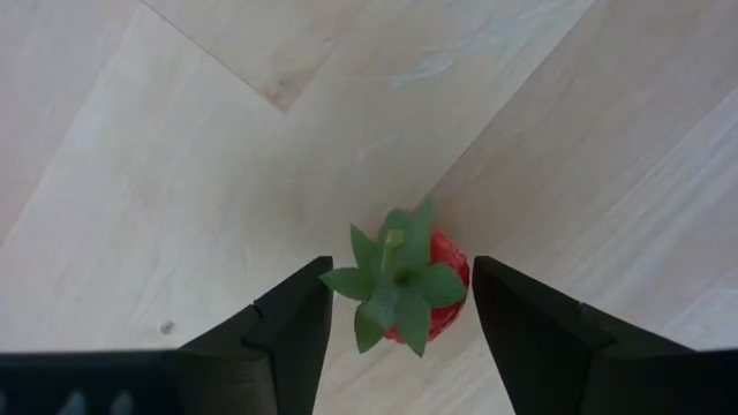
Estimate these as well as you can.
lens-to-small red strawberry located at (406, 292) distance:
9.1 cm
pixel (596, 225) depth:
11.4 cm
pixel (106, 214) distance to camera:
11.3 cm
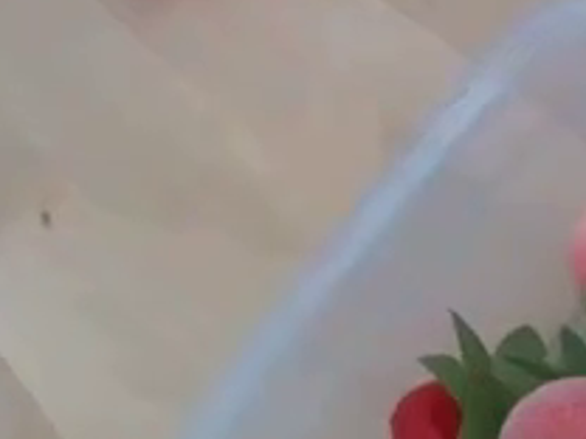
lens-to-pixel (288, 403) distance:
21.3 cm
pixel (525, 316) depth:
18.1 cm
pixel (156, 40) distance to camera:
27.3 cm
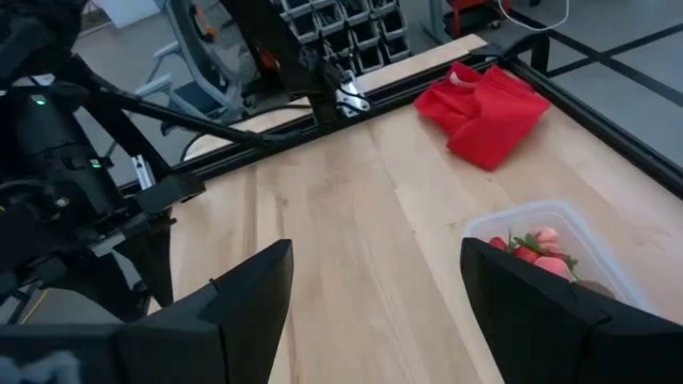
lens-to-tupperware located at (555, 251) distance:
37.6 cm
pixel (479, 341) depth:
36.1 cm
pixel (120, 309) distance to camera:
29.8 cm
